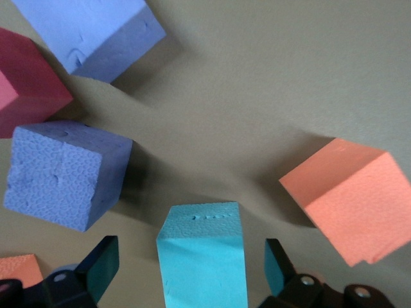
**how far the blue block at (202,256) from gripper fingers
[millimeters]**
The gap is 10mm.

